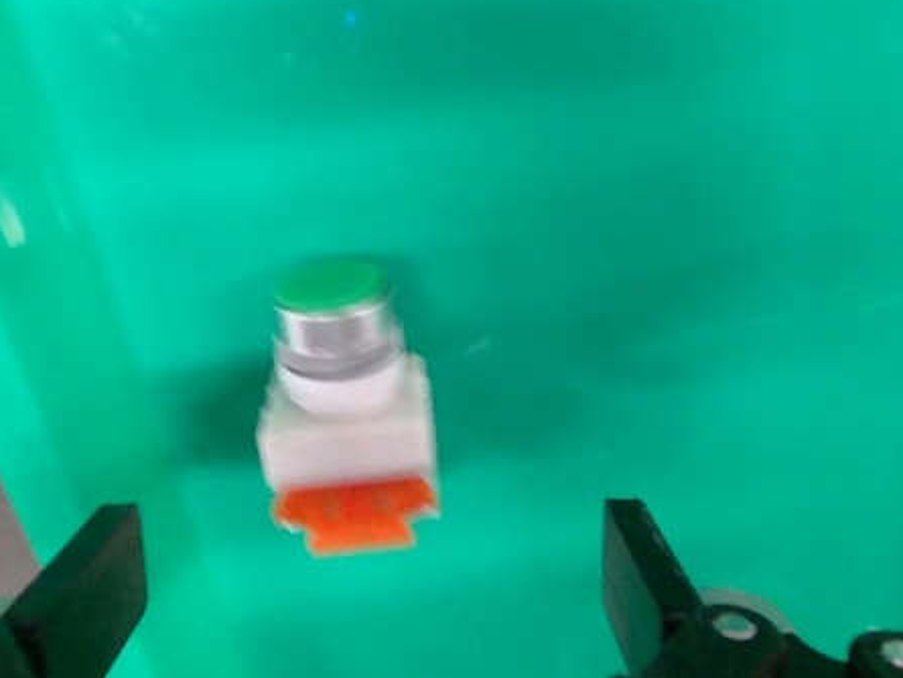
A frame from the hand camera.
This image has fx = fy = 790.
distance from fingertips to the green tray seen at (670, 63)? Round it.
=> Looks like 12cm.
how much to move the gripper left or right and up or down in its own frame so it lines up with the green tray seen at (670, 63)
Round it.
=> Go 6cm right and 10cm up.
